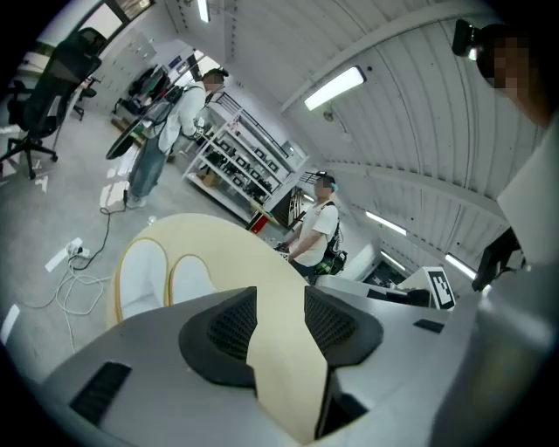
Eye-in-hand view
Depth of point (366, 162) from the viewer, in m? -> Around 2.45 meters.
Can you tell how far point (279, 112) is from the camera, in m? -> Around 2.77 meters.
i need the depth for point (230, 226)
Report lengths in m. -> Around 0.70 meters.
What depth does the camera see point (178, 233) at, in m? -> Around 0.37 meters.
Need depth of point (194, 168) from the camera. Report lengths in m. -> Around 2.88 meters.
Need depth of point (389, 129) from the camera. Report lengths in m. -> Around 1.40 meters.
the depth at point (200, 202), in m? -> Around 2.45 meters.
